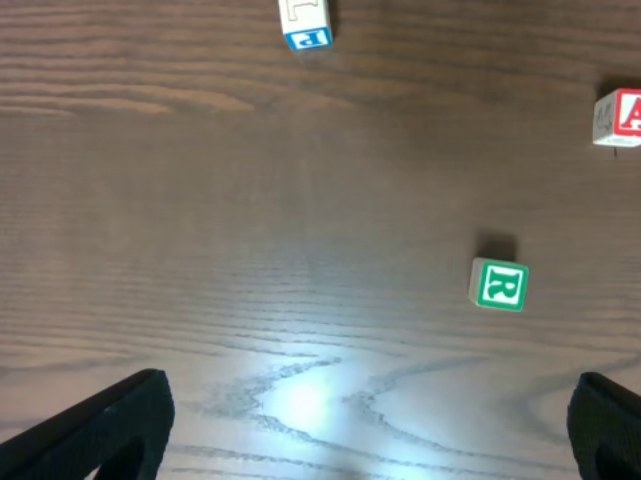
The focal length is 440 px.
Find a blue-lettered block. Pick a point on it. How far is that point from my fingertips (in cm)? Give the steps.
Where the fingertips would meet: pixel (362, 394), depth ~ 9.5 cm
Blue-lettered block: pixel (306, 22), depth ~ 28.0 cm
Ahead = object depth - fingertip depth = 28.0 - 9.5 = 18.5 cm
Right of the fingertips ~ -3.8 cm
Down from the fingertips ~ -17.6 cm
Distance = sqrt(ahead**2 + right**2 + down**2) = sqrt(18.5**2 + (-3.8)**2 + (-17.6)**2) = 25.8 cm
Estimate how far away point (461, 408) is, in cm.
31.4
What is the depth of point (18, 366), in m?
0.33
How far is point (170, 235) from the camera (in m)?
0.32
